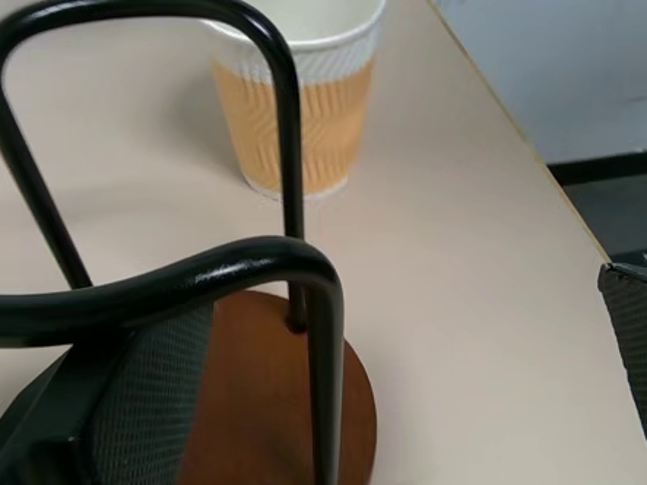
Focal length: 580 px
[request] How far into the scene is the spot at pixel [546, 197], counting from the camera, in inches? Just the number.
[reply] 10.1
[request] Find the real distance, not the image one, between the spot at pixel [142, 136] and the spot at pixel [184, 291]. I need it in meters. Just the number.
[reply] 0.228
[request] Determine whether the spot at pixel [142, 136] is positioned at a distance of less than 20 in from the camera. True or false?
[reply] true
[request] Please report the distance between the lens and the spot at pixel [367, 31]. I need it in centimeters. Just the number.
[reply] 19.9
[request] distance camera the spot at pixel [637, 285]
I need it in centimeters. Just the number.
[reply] 9.0
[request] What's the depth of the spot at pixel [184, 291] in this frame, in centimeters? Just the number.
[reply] 7.3
